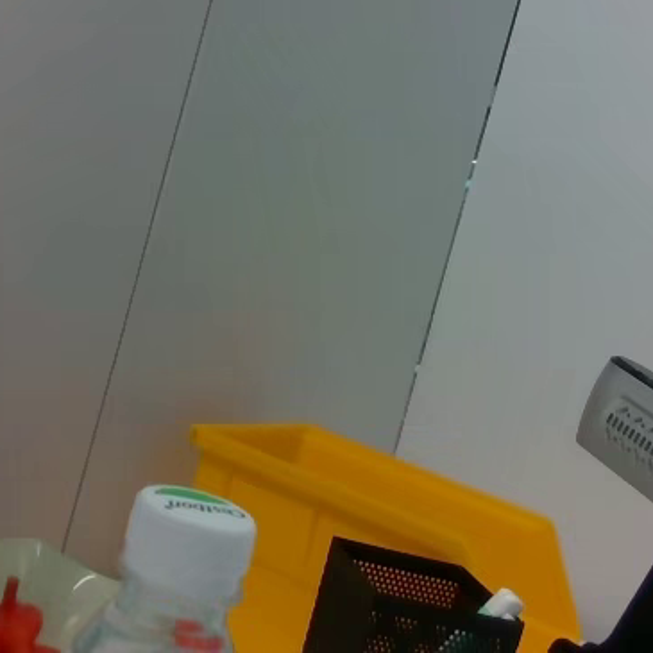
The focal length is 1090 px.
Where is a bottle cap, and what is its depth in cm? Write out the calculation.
Position in the image: (190, 541)
Edges: (129, 526), (250, 560)
Size in the image = √((250 − 129)² + (560 − 526)²) = 126 px
Physical size ≈ 3.1 cm
Distance from the camera = focal length × physical size / size in the image = 1090 × 3.1 / 126 = 26.8 cm
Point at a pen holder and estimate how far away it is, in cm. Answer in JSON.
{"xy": [385, 600], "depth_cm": 47.2}
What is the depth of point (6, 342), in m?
0.580
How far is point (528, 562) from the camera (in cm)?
65.5
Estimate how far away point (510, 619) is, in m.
0.478
